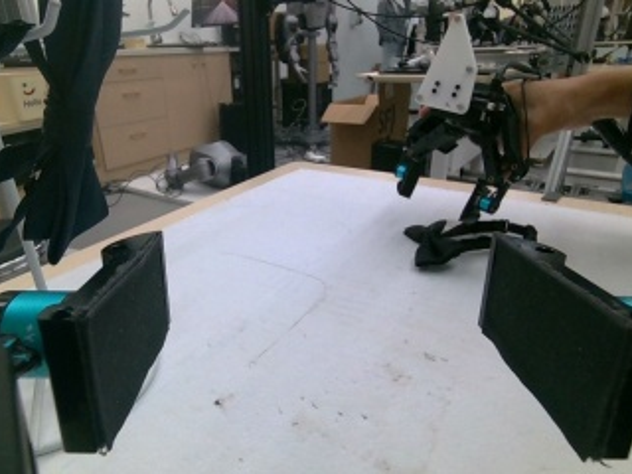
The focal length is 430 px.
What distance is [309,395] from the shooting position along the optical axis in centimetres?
26.7

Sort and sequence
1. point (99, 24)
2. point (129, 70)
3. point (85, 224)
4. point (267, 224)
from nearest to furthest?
1. point (99, 24)
2. point (85, 224)
3. point (267, 224)
4. point (129, 70)

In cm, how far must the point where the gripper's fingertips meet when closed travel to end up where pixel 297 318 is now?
23.6

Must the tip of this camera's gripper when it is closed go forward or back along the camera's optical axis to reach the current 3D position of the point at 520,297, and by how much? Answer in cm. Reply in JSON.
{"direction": "back", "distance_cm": 2.4}

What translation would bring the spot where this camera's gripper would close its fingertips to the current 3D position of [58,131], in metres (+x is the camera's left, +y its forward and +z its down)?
(0.105, 0.051, -0.050)

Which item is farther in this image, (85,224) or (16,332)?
(85,224)

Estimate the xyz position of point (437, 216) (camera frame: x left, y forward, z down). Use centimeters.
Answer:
(-14.9, 54.4, -2.6)

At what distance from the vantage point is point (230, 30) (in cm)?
349.9

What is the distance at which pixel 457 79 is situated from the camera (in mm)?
378

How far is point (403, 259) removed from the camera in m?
0.435

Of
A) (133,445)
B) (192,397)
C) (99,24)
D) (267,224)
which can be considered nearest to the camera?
(99,24)

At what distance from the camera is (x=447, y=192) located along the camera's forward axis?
63.1 centimetres

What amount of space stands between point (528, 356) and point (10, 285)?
0.478 m

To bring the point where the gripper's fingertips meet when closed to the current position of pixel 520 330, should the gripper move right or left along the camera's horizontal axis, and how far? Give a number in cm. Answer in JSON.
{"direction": "right", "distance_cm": 4.0}

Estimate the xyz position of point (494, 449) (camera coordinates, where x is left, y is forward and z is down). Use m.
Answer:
(-0.095, 0.236, 0.113)

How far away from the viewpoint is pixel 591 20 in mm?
1767

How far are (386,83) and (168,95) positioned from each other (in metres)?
1.614

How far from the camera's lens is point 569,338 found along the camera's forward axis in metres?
0.075

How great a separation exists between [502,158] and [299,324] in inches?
10.11

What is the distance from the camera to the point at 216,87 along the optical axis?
341.3 cm

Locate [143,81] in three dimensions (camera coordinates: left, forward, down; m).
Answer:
(1.185, 2.845, -1.063)

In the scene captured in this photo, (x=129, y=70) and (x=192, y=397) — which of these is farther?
(x=129, y=70)

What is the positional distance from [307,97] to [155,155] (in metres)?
1.431

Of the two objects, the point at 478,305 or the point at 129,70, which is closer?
the point at 478,305

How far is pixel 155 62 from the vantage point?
2896 mm

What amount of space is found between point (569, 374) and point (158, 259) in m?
0.081

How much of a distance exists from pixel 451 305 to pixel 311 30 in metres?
3.642
